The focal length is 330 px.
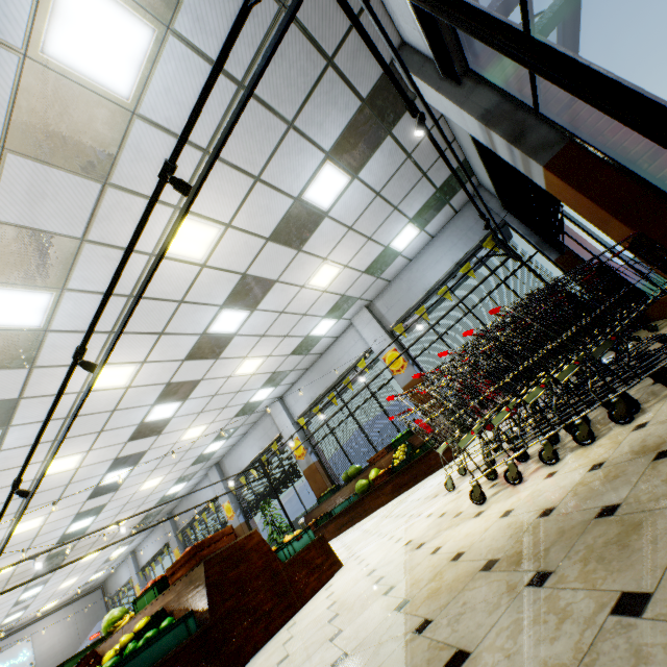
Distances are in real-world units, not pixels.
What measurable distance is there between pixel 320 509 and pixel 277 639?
7912mm

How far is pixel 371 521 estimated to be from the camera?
22.8 ft

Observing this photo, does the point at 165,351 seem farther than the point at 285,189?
Yes

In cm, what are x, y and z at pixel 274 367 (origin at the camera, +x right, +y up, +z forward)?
(-188, -108, 1066)

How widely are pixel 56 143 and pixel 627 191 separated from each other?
5794mm

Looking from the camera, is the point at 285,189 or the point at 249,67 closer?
the point at 249,67

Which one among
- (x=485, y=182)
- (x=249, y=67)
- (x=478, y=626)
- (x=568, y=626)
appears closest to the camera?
(x=568, y=626)

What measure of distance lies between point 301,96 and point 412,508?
6082mm

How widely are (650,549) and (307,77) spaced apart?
5348 mm

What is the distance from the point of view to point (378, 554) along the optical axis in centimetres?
360

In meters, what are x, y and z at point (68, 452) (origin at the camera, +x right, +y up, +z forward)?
(-6.32, -2.84, 7.95)

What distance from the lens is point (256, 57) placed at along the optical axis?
385 cm

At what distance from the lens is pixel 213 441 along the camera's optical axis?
41.9 ft

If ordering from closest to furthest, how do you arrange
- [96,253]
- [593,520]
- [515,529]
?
[593,520] < [515,529] < [96,253]

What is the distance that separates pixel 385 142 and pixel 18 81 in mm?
4883

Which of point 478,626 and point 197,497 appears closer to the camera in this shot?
point 478,626

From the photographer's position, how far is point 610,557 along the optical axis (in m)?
1.16

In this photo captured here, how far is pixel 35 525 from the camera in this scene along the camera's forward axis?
998cm

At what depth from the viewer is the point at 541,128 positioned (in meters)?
3.71

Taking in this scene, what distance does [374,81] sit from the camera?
4898 mm

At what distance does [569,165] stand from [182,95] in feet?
14.1

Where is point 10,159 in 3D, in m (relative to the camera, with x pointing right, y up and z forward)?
(-3.25, 1.75, 3.36)

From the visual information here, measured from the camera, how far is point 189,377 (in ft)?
27.3
